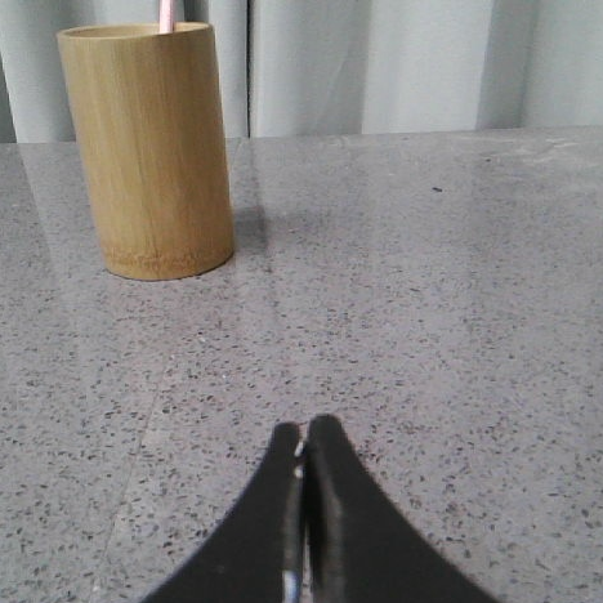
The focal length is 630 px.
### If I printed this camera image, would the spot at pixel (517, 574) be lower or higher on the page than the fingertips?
Lower.

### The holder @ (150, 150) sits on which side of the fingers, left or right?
left

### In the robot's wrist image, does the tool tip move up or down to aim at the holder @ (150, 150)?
up

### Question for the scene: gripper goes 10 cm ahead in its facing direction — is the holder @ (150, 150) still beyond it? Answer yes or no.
Yes.

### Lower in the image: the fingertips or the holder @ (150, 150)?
The fingertips.

